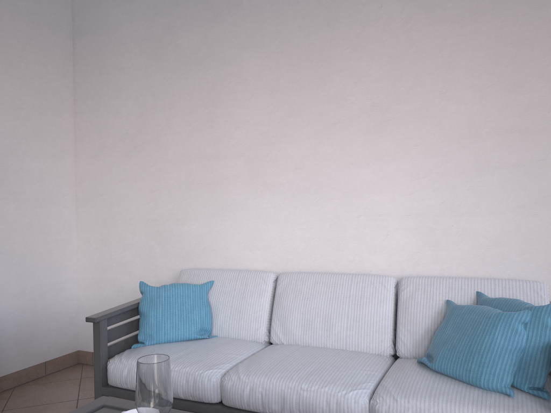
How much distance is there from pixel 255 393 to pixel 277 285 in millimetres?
733

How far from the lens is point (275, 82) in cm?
288

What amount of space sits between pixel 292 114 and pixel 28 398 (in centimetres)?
236

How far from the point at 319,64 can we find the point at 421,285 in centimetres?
136

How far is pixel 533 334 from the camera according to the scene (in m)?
1.81

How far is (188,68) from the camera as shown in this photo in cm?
316

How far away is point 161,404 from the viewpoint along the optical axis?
3.68 ft

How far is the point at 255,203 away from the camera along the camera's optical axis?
2942mm

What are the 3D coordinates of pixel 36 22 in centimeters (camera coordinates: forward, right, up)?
(333, -167, 129)

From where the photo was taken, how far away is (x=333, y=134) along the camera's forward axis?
107 inches

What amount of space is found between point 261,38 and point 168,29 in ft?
2.38

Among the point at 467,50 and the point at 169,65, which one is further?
the point at 169,65

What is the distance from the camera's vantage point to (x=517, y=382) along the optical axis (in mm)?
1783

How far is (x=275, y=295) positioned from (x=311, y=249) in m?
0.35

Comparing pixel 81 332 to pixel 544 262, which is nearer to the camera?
pixel 544 262

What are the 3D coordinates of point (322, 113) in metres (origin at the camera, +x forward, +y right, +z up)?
(2.76, 0.27, 0.54)

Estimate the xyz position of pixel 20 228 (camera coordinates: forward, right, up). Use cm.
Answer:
(317, -170, -14)

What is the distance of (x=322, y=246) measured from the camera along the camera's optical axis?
276 cm

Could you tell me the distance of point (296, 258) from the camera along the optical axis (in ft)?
9.27

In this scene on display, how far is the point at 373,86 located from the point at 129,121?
5.70ft

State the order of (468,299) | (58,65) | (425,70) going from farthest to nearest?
1. (58,65)
2. (425,70)
3. (468,299)

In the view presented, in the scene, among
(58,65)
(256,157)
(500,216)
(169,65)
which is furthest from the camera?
(58,65)

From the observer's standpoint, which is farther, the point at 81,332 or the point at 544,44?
the point at 81,332
